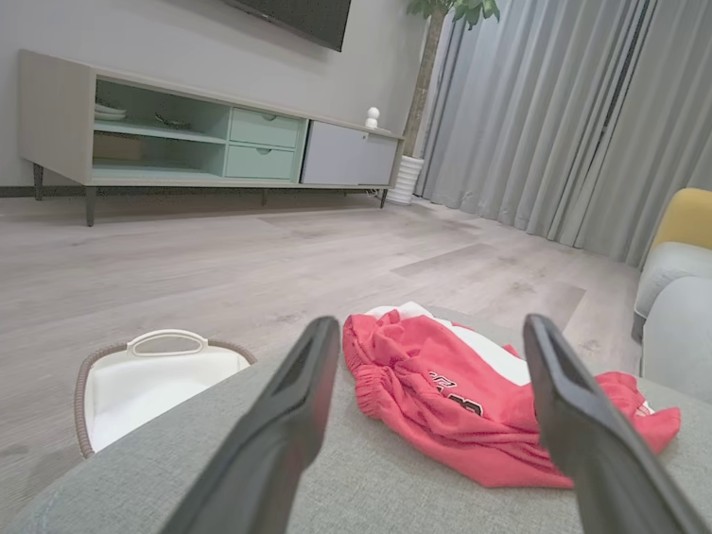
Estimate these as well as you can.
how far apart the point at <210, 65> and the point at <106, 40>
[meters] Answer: 0.46 m
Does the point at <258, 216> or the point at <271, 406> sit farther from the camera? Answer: The point at <258, 216>
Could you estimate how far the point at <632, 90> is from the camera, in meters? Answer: 3.19 m
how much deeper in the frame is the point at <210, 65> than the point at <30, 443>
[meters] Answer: 1.47 m
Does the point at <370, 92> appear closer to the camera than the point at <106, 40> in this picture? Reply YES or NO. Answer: NO
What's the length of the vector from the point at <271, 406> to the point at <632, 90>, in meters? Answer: 3.95 m
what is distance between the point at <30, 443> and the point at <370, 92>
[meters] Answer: 2.91 m
